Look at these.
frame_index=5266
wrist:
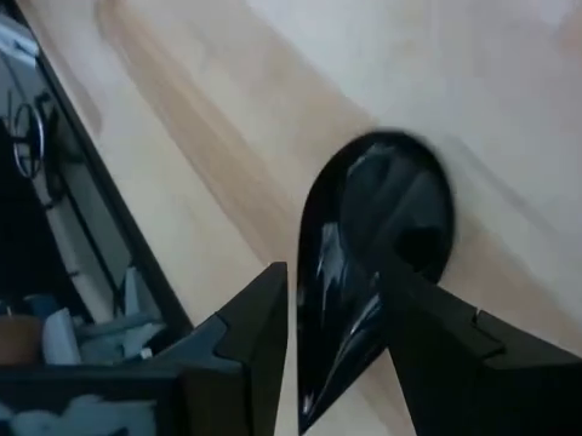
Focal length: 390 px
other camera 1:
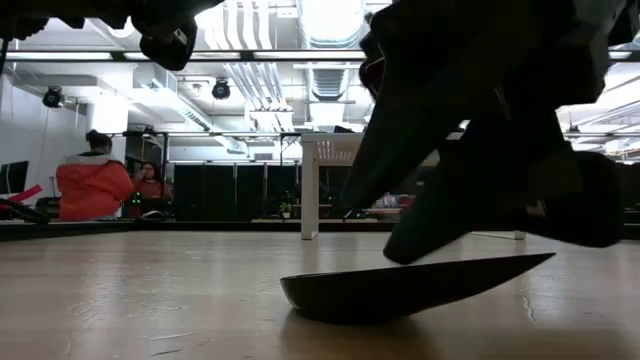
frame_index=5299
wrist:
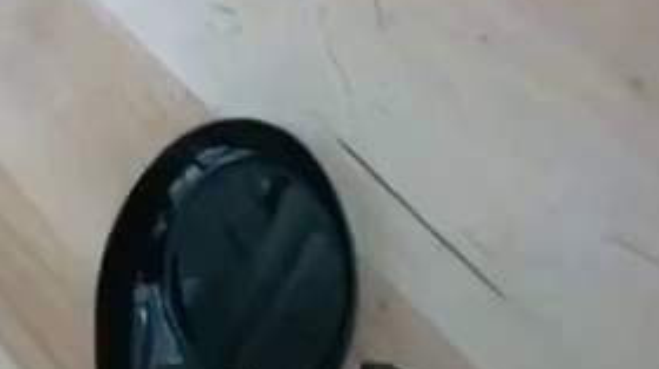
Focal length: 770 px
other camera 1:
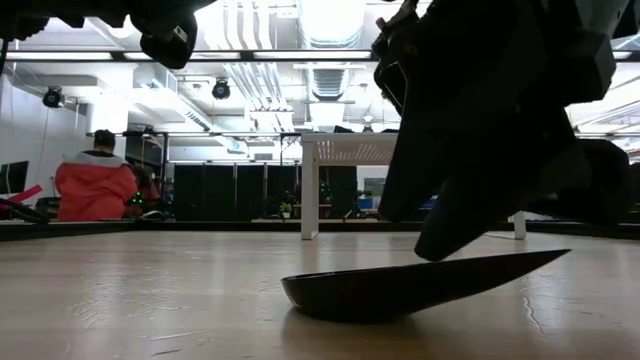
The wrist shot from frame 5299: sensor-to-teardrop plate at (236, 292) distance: 12.6 cm
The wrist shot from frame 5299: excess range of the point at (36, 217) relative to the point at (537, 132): 4.3 cm
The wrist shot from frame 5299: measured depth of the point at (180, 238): 13.0 cm
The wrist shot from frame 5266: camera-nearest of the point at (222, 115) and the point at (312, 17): the point at (312, 17)
